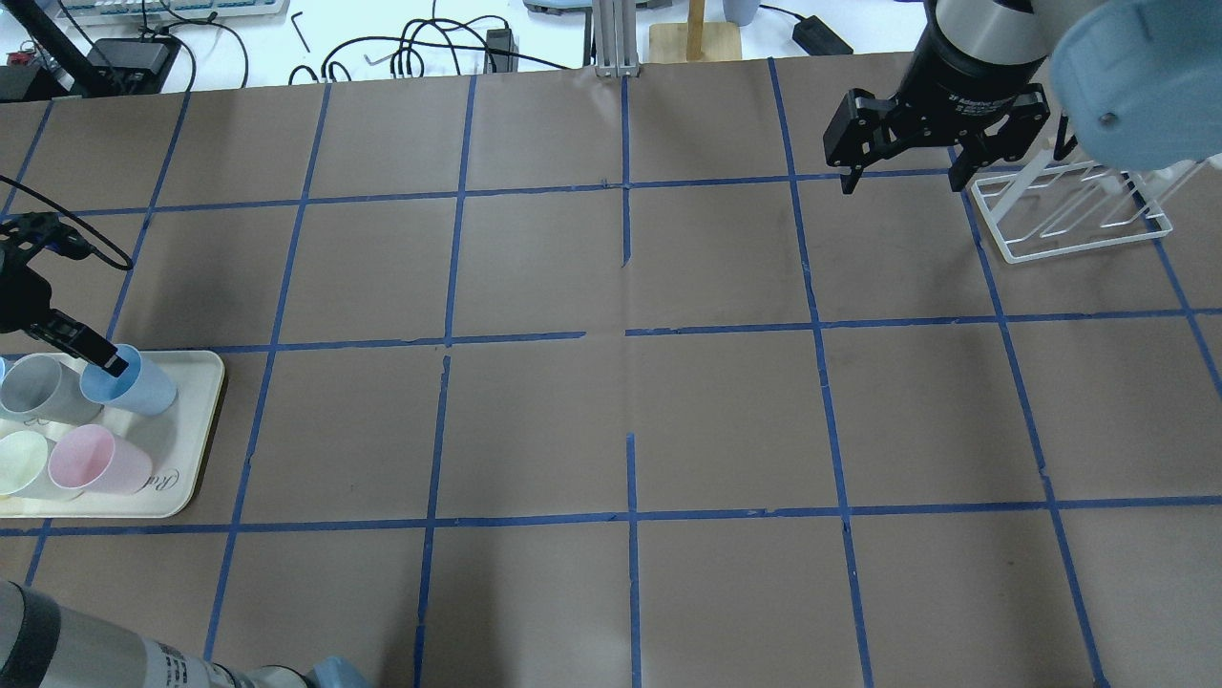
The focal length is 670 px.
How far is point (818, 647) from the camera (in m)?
0.717
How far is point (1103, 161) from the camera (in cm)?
29.5
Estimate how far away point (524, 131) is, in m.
1.037
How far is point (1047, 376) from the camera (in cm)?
83.0
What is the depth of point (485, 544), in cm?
77.9
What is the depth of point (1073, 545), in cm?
74.6
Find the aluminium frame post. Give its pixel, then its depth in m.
(615, 21), 0.972 m
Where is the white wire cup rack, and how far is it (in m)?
(1036, 213), 0.919 m
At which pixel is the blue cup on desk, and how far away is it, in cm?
(741, 12), 117.7 cm
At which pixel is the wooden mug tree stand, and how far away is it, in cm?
(698, 39), 114.9 cm
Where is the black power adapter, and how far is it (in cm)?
(811, 33), 116.2 cm
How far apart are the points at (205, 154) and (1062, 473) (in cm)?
128.2
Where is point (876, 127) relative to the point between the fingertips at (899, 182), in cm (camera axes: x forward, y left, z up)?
-5.7, 4.2, 2.9
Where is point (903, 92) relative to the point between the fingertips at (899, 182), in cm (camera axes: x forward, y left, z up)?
-11.0, 4.5, 3.7
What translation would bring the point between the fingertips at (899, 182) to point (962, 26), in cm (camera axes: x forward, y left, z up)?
-18.3, 4.2, 4.8
